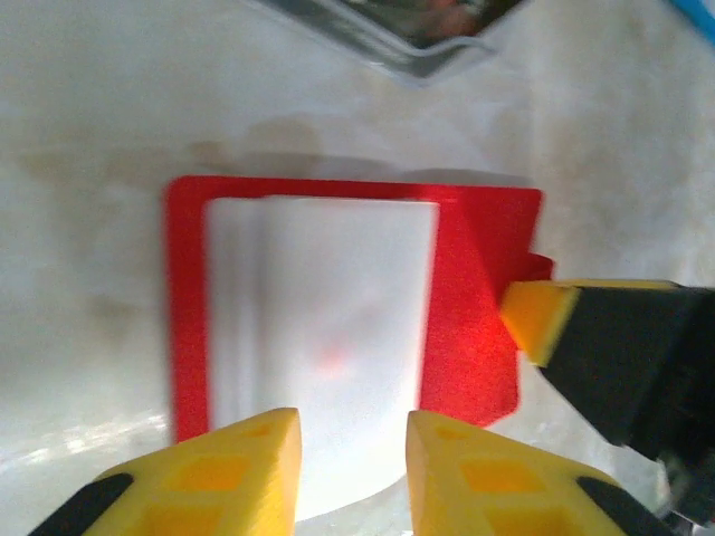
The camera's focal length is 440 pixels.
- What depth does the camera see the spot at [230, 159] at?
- Approx. 12.0 cm.
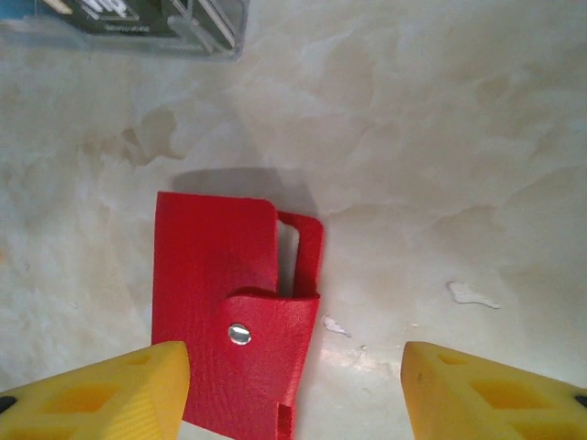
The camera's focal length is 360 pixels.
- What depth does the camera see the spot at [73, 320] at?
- Approx. 23.4 cm.
